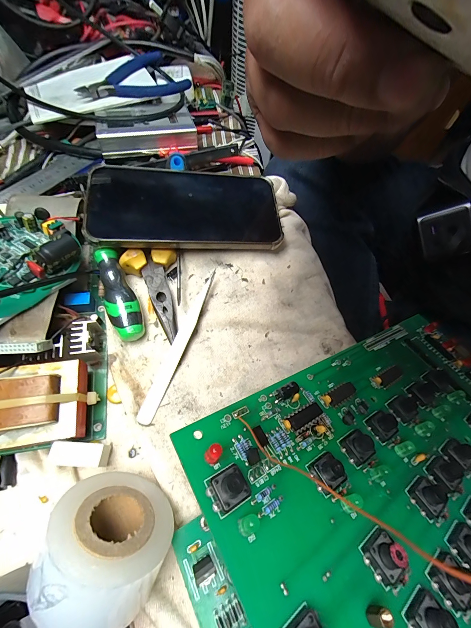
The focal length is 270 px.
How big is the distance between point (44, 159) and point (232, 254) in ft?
0.83

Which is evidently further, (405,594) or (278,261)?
(278,261)

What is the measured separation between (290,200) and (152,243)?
151 mm

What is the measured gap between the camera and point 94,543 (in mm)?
121

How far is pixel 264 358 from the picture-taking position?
0.21 m

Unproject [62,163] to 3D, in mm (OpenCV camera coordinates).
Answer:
(-188, -163, 294)

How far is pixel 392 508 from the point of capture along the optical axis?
11.1 cm

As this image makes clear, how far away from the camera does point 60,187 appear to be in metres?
0.28

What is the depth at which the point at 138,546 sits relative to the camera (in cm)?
12.8

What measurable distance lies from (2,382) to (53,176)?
229 millimetres

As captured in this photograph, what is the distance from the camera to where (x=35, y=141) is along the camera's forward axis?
0.30 meters

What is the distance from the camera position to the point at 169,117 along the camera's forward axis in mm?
300

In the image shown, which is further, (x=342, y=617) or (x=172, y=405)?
(x=172, y=405)

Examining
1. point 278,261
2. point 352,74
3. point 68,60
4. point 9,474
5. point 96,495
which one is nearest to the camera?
point 352,74

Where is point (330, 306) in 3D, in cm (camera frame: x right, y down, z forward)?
(8.5, -0.6, 23.9)

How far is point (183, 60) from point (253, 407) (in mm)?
450

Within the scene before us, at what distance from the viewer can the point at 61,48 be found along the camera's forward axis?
12.28 inches

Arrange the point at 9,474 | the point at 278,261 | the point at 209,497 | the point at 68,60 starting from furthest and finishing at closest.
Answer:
the point at 68,60, the point at 278,261, the point at 9,474, the point at 209,497

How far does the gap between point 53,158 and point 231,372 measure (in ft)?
1.04

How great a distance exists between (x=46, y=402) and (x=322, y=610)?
16.3cm

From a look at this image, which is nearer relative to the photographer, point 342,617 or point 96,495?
point 342,617

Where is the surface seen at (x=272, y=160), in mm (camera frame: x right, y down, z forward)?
(48, -199, 350)

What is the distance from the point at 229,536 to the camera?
90 millimetres
